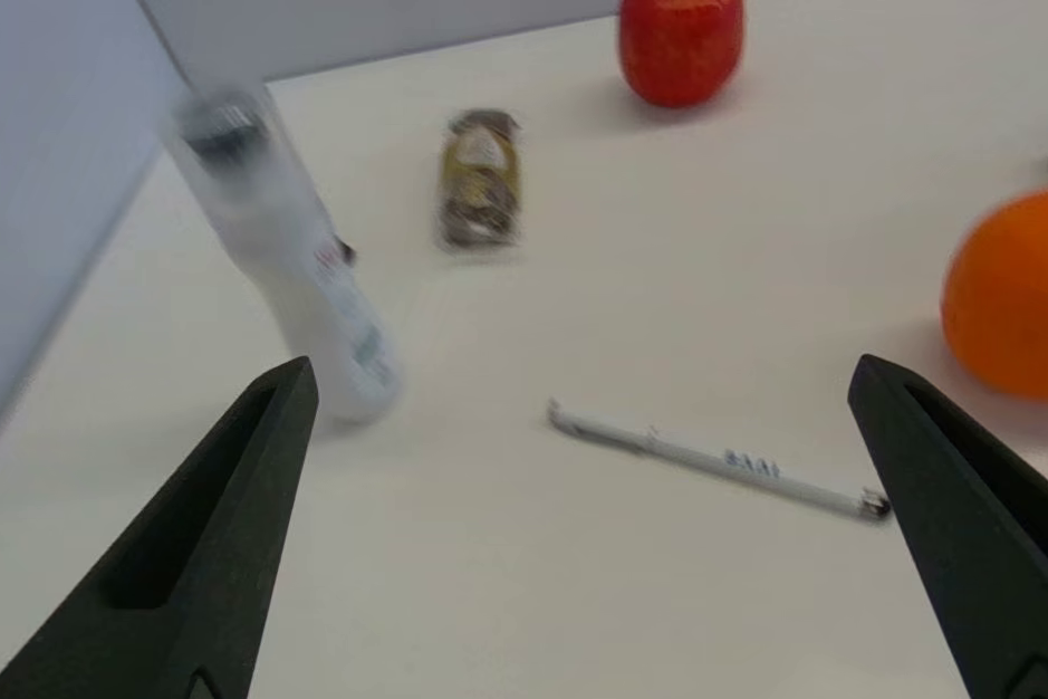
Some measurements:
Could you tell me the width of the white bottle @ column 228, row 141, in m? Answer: Somewhere near 0.035 metres.
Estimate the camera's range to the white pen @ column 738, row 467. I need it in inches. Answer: 10.7 inches or so.
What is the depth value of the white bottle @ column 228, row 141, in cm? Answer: I'd say 23.0 centimetres.
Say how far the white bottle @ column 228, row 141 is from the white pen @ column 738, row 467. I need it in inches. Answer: Just about 8.3 inches.
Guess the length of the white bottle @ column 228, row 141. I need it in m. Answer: Somewhere around 0.142 metres.
